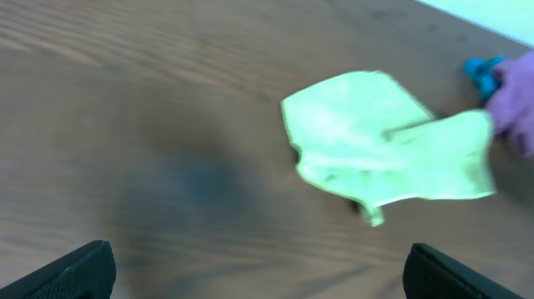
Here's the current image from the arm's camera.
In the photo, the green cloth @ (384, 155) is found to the right of the gripper.
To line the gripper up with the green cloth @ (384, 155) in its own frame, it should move 152 millimetres right and 102 millimetres down.
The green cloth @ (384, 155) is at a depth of 373 millimetres.
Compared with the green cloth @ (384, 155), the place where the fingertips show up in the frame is lower.
